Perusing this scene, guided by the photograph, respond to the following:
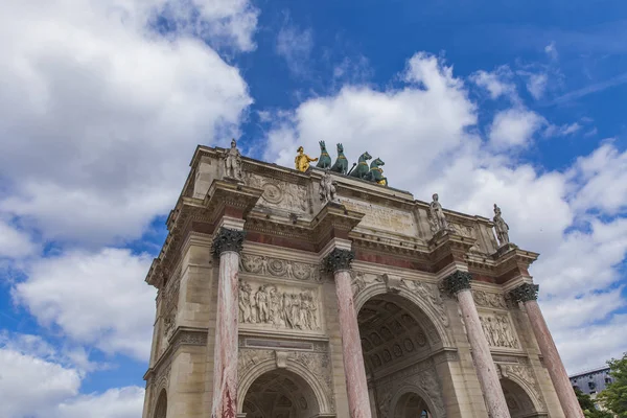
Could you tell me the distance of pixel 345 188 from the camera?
2186 centimetres

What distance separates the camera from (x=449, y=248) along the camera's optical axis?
68.9ft

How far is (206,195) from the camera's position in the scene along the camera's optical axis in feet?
55.4

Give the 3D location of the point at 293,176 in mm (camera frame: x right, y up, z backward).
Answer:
(-976, 1576, -20812)

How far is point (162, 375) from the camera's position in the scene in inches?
668

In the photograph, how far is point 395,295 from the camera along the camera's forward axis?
20.0m

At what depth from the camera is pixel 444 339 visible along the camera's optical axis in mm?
19672

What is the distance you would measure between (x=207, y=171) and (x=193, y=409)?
9.63m

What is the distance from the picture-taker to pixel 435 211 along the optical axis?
904 inches

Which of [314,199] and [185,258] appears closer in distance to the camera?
[185,258]

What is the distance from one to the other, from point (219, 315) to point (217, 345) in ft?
3.16

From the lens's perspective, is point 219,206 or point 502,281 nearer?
point 219,206

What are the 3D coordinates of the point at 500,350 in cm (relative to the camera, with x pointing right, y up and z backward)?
(910, -691, -2120)

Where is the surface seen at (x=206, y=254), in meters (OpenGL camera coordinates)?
(-4.08, -1.73, -16.55)

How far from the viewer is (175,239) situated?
18.5 meters

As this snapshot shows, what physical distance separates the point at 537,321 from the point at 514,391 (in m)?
3.63

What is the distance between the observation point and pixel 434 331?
790 inches

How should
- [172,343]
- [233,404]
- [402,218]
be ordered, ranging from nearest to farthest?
[233,404]
[172,343]
[402,218]

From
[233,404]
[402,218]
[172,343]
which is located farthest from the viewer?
[402,218]

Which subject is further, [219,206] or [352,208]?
[352,208]

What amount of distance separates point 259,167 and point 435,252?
958 centimetres

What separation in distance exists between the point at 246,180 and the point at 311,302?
618 cm

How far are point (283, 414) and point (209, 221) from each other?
9.33 metres
